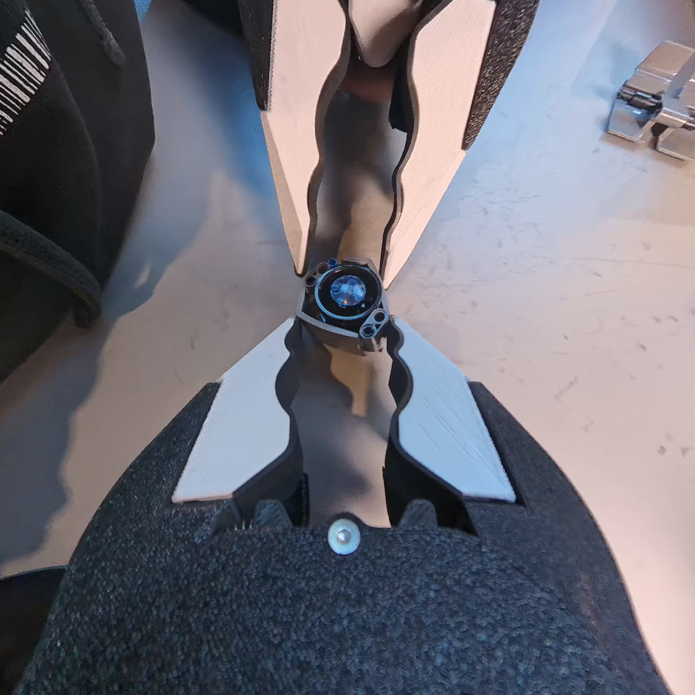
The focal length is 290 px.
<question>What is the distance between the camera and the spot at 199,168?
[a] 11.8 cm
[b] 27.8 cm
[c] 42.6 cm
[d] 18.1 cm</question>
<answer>d</answer>
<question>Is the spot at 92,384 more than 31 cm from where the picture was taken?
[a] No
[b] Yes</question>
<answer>a</answer>
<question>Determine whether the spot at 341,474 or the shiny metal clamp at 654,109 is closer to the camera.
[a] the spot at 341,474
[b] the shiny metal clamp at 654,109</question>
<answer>a</answer>
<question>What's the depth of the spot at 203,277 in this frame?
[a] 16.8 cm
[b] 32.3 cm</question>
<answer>a</answer>
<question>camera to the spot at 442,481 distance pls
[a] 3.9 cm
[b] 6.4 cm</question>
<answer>b</answer>
